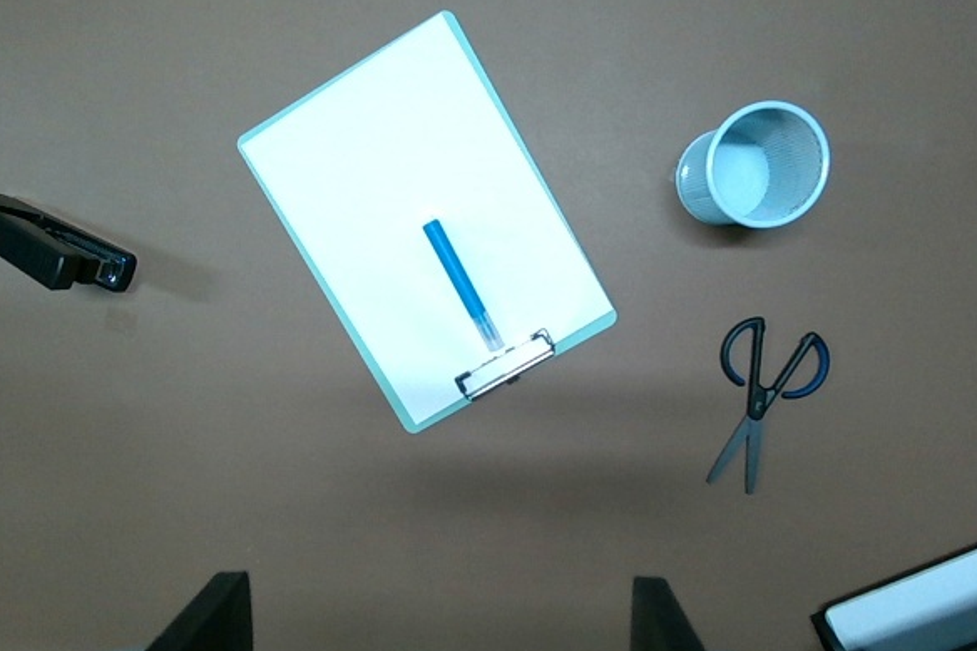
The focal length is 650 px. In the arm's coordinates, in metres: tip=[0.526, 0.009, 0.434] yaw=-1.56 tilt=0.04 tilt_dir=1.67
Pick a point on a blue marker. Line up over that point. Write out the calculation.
Blue marker: at (437, 233)
Going straight down, the gripper lands at: (494, 366)
Error right in the image: about -0.049 m
Error up in the image: about 0.119 m
Image right, in the arm's axes = (cos(yaw), sin(yaw)) = (cos(-1.56), sin(-1.56)) = (0.011, -1.000)
Image up, in the arm's axes = (-sin(yaw), cos(yaw)) = (1.000, 0.011)
Move = error right * image right + error up * image up = -0.049 * (0.011, -1.000) + 0.119 * (1.000, 0.011) = (0.118, 0.050) m
New position = tip + move = (0.526, 0.009) + (0.118, 0.050) = (0.644, 0.059) m
Length of the move = sqrt(0.118^2 + 0.050^2) = 0.128 m
Already lined up (within 0.02 m)? 0.128 >= 0.02, so no
